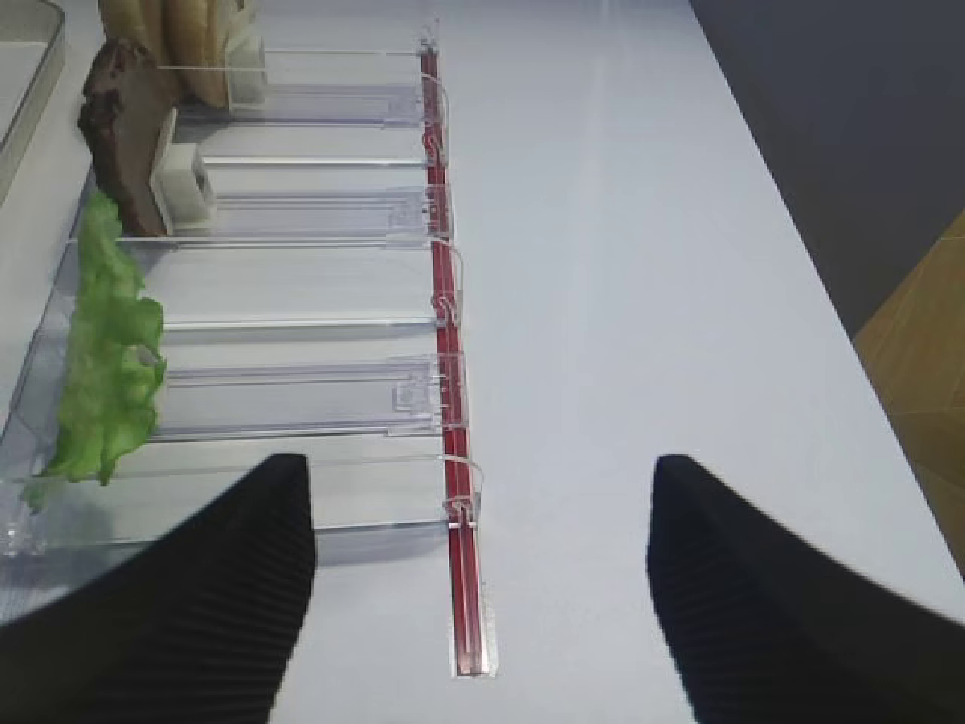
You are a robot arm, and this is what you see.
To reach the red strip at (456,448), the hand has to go left.
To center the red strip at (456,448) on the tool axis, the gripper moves 12 millimeters left and 88 millimeters down.
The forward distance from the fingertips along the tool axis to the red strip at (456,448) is 181 millimeters.
